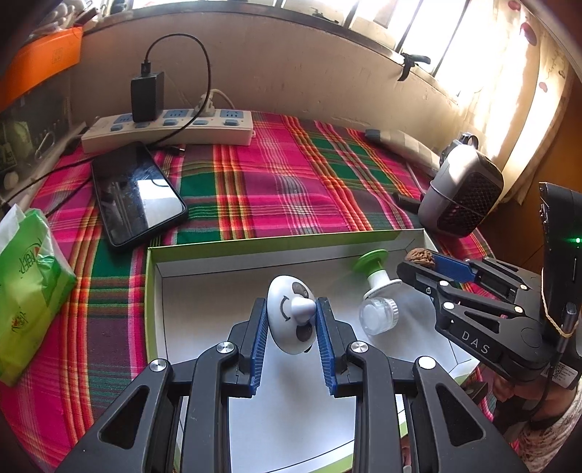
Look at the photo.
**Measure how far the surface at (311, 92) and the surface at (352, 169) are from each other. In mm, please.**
Estimated: 216 mm.

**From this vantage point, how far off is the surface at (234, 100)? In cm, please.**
It's about 35 cm away.

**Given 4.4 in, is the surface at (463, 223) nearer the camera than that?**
No.

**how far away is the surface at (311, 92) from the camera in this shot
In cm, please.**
38 cm, roughly.

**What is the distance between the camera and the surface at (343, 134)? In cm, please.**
I'd say 40 cm.

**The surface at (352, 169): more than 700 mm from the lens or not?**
No.

